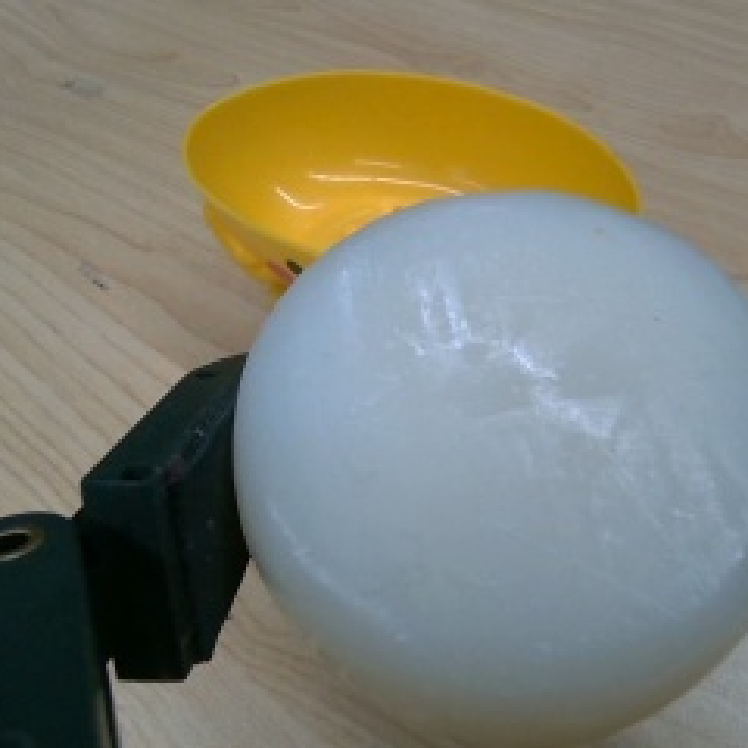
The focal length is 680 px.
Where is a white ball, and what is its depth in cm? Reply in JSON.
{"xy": [522, 437], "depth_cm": 6.8}
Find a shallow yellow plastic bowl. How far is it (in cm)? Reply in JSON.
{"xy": [325, 148], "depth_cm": 20.7}
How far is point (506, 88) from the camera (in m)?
0.29
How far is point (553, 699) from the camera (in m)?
0.06
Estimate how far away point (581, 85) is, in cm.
28.7
